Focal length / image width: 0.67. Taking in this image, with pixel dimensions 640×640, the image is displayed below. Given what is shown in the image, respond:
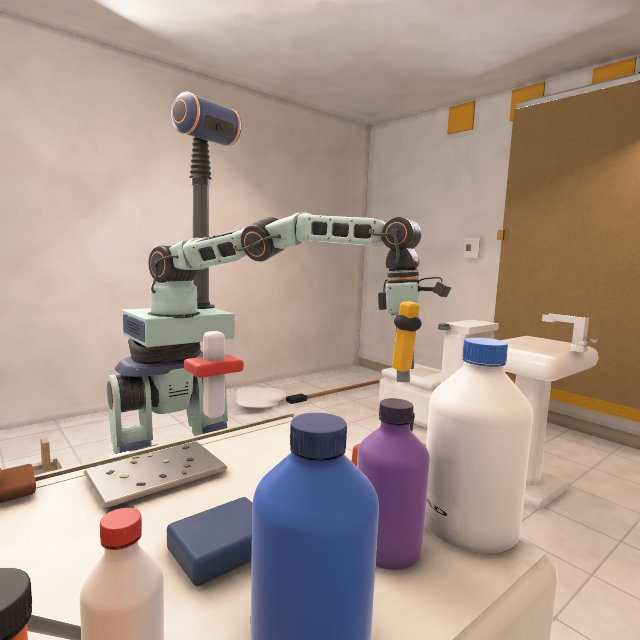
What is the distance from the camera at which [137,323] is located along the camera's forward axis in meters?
1.24

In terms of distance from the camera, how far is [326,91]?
387.6 cm

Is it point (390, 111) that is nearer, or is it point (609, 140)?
point (609, 140)

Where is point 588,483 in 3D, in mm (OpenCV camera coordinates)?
(1581, 963, 2592)

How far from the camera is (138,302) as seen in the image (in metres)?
3.51

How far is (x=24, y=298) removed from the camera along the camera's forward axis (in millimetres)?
3016

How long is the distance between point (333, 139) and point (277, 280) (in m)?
1.59

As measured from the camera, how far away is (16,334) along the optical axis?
3.02 metres

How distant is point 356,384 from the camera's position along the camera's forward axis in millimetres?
4321

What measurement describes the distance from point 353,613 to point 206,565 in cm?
23.6

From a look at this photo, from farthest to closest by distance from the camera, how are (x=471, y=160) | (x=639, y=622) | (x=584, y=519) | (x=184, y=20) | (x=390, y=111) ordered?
(x=390, y=111) → (x=471, y=160) → (x=184, y=20) → (x=584, y=519) → (x=639, y=622)

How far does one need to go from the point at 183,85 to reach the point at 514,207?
2.80 metres

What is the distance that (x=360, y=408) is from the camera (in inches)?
146.93

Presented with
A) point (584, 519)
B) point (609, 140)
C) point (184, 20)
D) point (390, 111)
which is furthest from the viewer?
point (390, 111)

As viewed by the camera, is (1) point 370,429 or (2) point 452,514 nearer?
(2) point 452,514

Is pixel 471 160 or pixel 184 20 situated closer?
pixel 184 20

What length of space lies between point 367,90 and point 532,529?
3.50 m

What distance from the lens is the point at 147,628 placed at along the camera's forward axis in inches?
15.28

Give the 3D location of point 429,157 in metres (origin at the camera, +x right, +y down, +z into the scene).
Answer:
(1.066, -1.582, 4.284)

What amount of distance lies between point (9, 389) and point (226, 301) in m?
1.74

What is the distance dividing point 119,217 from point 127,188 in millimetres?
229

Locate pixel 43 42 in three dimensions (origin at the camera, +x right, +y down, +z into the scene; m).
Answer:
(-1.818, -1.824, 2.894)

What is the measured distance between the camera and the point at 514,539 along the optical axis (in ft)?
2.12
